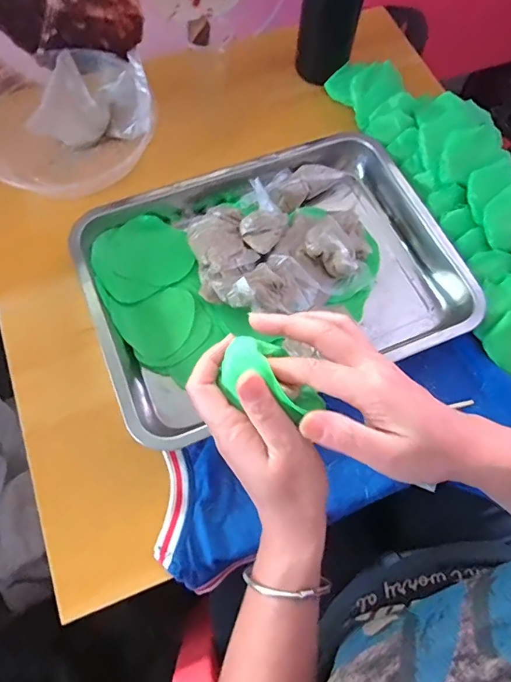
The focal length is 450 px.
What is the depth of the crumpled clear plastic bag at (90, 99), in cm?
52.5
